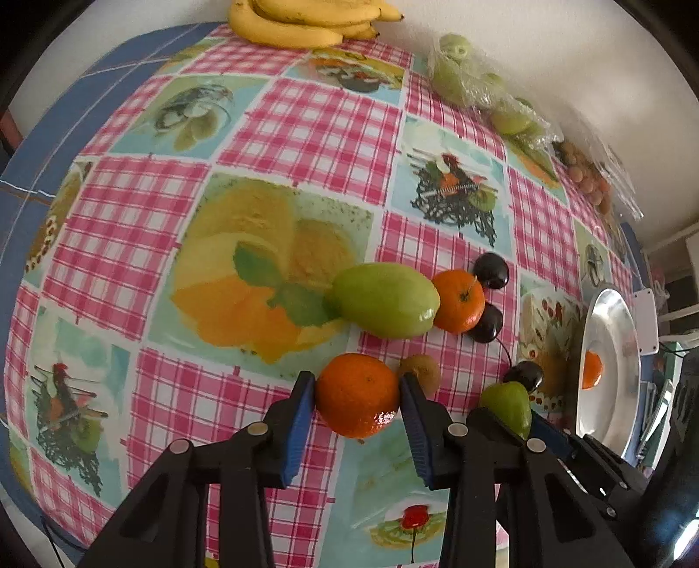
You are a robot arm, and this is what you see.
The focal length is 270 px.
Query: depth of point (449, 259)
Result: about 17.3 cm
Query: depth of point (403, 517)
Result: about 12.8 cm
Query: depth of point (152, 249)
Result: about 12.5 cm
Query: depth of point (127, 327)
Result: about 11.2 cm
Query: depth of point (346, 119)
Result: about 17.8 cm
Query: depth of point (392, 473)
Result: about 13.4 cm
